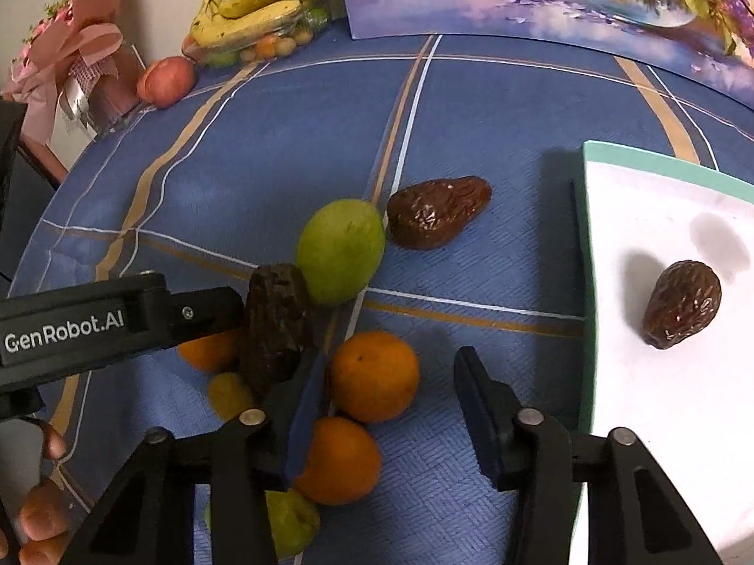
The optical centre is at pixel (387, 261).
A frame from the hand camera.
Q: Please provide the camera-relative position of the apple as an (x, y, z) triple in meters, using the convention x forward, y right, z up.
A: 0.311, -0.292, 0.249
